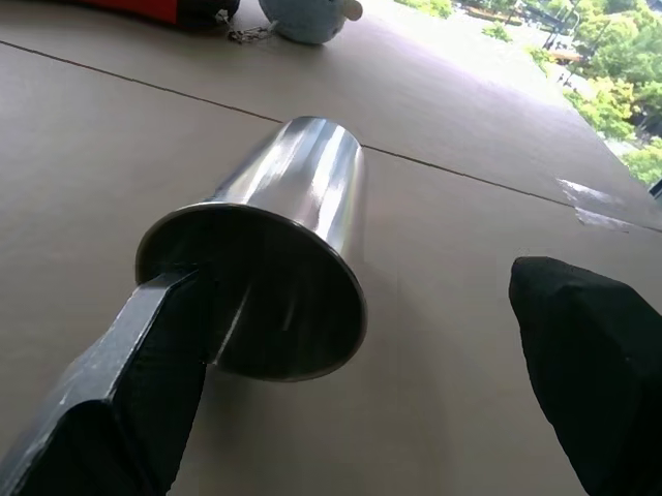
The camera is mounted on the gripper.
point <106, 229> depth estimate = 14.3 centimeters
more distant of point <414, 312> / point <100, 21> = point <100, 21>
point <427, 90> depth estimate = 37.7 centimeters
depth of point <28, 158> = 15.7 centimeters
estimated depth of point <550, 285> = 8.0 centimeters
spatial distance point <414, 312> to point <550, 285> = 8.3 centimeters
point <427, 90> to point <100, 21> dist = 26.6 centimeters
